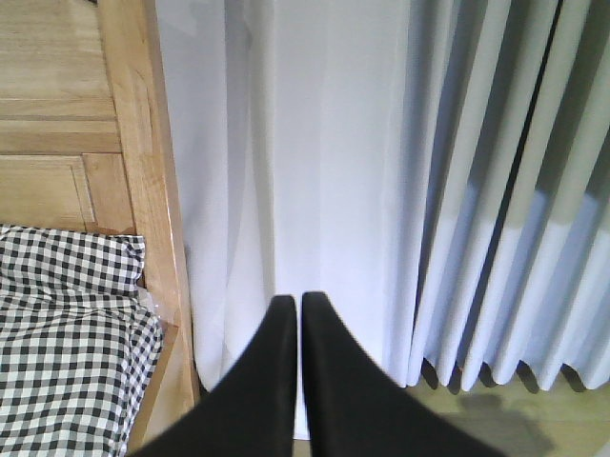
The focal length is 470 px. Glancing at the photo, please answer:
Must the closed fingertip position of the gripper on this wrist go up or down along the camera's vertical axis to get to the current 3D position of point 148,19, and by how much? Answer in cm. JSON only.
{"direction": "up", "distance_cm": 28.5}

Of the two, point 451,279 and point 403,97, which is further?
point 451,279

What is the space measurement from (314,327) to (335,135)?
29.83 inches

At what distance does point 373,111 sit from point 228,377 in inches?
30.58

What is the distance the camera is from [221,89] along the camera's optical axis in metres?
0.84

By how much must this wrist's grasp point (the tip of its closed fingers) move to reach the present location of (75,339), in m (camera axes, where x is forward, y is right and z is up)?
(0.530, -0.301, -0.151)

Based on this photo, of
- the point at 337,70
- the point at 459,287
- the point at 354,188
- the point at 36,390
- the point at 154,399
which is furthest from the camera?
the point at 459,287

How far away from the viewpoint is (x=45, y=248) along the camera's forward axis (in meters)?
0.74

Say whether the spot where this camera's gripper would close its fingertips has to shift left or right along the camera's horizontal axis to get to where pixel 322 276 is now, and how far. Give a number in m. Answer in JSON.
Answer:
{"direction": "right", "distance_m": 0.052}

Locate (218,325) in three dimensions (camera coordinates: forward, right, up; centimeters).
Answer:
(95.5, -15.6, -23.8)

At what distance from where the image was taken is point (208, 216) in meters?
0.91

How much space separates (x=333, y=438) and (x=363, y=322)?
932mm

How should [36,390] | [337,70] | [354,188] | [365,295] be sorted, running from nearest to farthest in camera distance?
[36,390] → [337,70] → [354,188] → [365,295]

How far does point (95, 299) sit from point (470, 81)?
740mm

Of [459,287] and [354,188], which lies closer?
[354,188]

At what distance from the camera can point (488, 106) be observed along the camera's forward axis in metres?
0.95

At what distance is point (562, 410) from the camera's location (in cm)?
122.4

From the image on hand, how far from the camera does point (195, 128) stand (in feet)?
2.81

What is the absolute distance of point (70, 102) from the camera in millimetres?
691

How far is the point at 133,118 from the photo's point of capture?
684 mm

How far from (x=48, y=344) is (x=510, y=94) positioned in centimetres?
87.7

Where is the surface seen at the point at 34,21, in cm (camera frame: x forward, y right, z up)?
(66.3, -36.4, 26.0)

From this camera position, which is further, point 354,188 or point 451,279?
point 451,279

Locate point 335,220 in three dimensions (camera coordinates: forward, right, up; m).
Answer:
(0.895, 0.076, -0.025)

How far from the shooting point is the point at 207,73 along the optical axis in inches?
32.62

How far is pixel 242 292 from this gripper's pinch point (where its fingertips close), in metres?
0.84

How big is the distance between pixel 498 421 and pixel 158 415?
86.7cm
